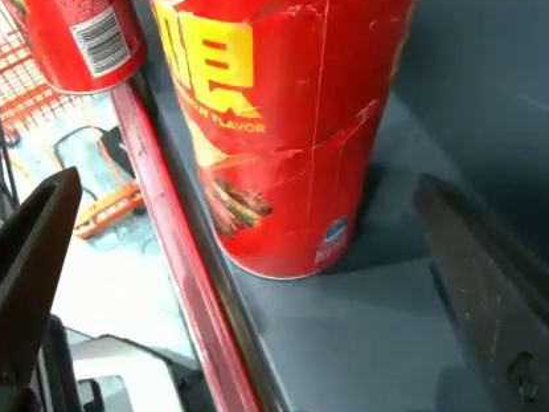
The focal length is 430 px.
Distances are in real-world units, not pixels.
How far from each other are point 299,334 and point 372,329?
0.032m

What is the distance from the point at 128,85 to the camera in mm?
263

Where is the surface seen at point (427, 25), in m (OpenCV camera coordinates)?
(0.100, -0.118, 0.294)

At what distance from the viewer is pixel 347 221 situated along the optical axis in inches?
6.87

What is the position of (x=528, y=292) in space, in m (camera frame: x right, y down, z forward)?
(0.047, 0.016, 0.087)

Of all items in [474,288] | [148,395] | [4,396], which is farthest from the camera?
[148,395]

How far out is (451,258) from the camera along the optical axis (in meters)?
0.109

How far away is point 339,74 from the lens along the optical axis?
10.2cm

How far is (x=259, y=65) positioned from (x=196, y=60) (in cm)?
1.6

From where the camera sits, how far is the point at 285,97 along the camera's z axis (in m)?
0.105

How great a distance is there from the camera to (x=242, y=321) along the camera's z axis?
194mm

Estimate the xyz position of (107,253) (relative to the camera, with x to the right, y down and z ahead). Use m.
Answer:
(-0.500, 0.143, 1.245)

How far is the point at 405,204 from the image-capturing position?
0.227m

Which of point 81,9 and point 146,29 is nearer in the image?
point 81,9

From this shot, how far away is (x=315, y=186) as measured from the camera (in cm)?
14.0

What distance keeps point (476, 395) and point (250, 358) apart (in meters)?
0.091

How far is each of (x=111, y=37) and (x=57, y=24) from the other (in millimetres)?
27

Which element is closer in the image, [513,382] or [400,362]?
[513,382]

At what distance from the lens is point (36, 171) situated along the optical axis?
1.365 m

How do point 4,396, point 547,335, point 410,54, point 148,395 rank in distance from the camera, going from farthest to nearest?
point 148,395 → point 410,54 → point 547,335 → point 4,396

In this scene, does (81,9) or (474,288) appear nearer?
(474,288)

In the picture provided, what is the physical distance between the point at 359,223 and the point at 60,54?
0.566 feet

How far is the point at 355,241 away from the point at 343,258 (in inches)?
0.43
